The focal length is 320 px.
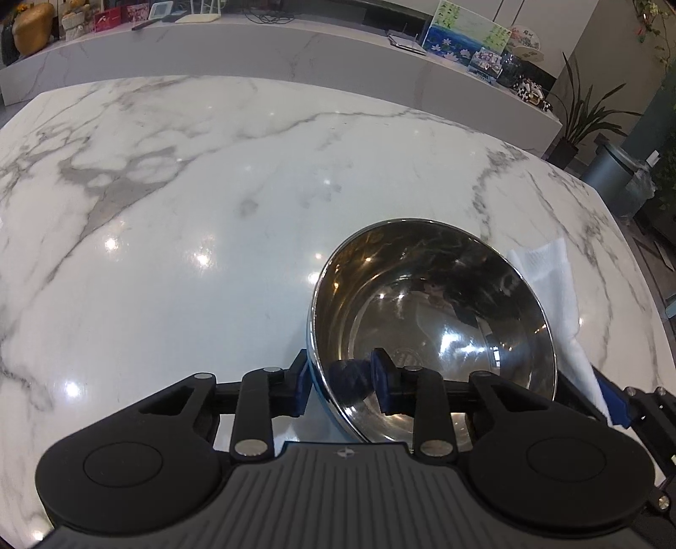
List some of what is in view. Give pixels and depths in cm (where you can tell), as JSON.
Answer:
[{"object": "steel bowl", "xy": [430, 320], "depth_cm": 17.4}, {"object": "marble table", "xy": [211, 210], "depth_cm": 22.5}, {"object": "cloth", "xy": [549, 275]}]

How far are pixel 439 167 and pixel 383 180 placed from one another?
90mm

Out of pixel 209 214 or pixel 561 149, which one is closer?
pixel 209 214

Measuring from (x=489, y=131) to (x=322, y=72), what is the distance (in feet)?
2.698

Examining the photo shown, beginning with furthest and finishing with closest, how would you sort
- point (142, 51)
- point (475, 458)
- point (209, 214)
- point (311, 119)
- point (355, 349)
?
point (142, 51), point (311, 119), point (209, 214), point (355, 349), point (475, 458)

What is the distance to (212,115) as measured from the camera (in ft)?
0.984

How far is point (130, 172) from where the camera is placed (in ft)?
0.750

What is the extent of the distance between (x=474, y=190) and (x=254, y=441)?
34.4cm

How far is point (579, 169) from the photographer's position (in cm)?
150.4

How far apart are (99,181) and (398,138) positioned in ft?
1.081

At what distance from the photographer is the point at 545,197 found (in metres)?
0.381

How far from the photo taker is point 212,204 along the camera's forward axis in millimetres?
228

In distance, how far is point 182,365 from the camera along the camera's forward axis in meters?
0.159

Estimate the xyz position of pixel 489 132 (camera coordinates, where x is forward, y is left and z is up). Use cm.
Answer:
(127.8, -69.7, 71.4)

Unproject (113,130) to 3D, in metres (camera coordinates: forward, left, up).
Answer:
(0.258, 0.264, 0.173)

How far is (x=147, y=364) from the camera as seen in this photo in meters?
0.153

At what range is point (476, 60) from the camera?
1089 mm

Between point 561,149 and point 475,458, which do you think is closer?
point 475,458
